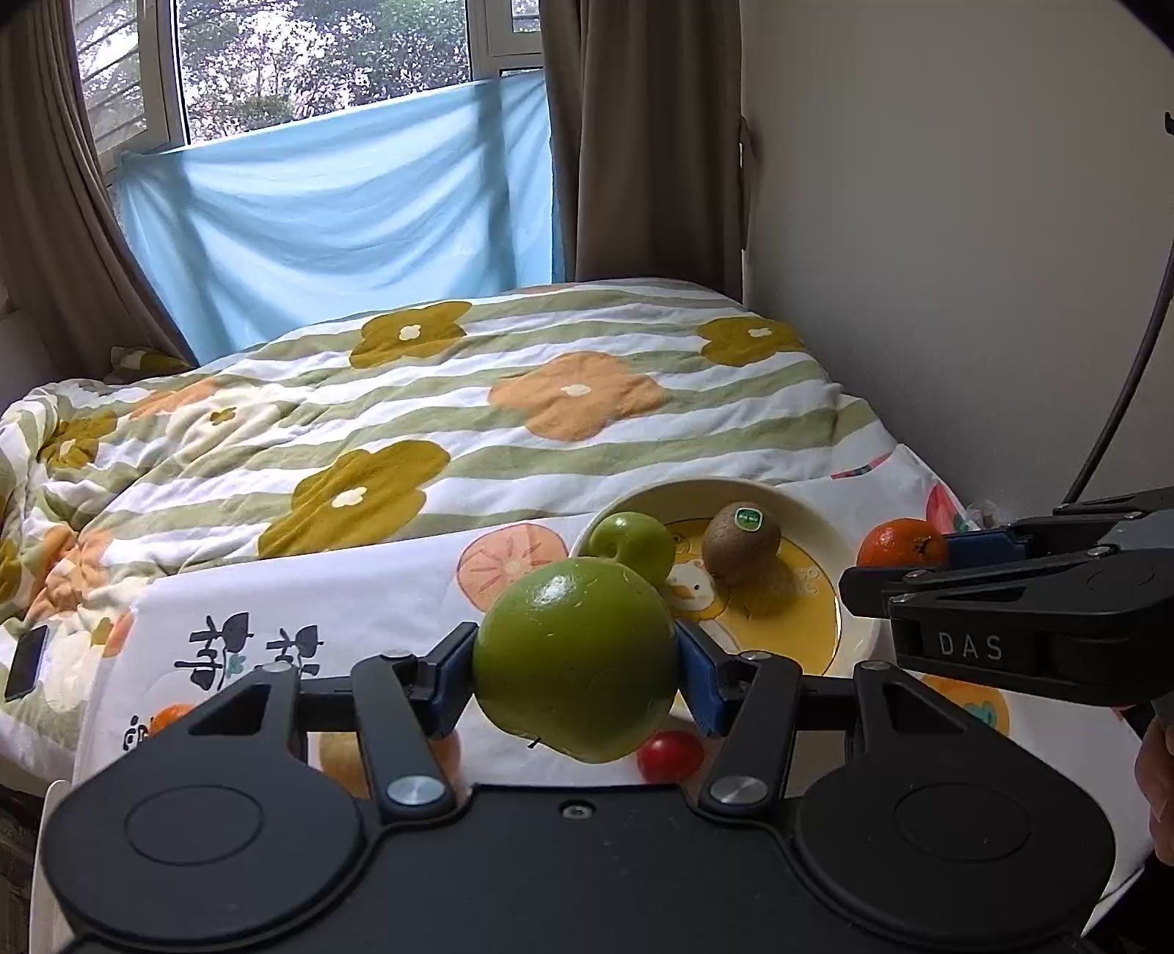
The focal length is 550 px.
the depth move for the cloth at column 642, row 78 to reach the kiwi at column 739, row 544, relative to the camera, is closer
In the camera's frame, moving the green apple at column 577, row 647 to where the kiwi at column 739, row 544 is takes 10.4 cm right, 0.7 cm up and 22.4 cm forward.
The way the cloth at column 642, row 78 must go, vertically in the frame, to land at the kiwi is down.
